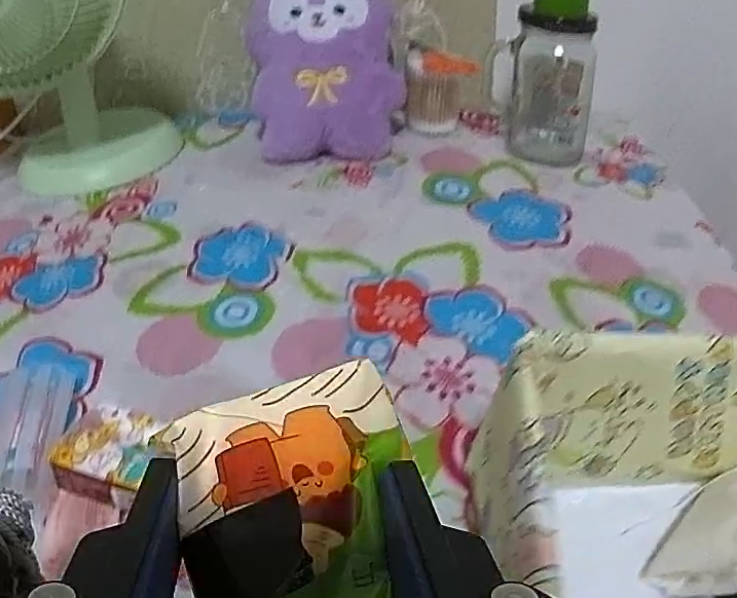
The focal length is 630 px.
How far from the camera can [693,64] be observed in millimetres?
640

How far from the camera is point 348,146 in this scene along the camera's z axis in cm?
55.7

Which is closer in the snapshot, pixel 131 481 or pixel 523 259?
pixel 131 481

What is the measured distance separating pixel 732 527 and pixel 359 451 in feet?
0.624

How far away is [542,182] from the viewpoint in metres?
0.544

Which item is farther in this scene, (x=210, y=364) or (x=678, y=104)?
(x=678, y=104)

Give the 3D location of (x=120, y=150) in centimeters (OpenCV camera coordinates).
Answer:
(-23.1, -14.3, 55.6)

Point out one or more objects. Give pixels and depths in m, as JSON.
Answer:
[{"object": "soft tissue pack", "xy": [298, 542], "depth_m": 0.106}]

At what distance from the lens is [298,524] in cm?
10.7

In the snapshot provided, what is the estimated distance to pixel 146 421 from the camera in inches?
11.69

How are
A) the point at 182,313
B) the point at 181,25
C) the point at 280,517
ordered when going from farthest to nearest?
the point at 181,25, the point at 182,313, the point at 280,517

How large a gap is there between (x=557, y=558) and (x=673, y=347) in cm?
11.0

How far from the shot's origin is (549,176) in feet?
1.809

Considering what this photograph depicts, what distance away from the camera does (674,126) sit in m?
0.689

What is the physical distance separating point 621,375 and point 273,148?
41.0 centimetres

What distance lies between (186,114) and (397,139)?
249 mm

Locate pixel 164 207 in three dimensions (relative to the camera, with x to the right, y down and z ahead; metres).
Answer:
(-0.169, -0.078, 0.508)

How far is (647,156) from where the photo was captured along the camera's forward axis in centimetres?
59.7
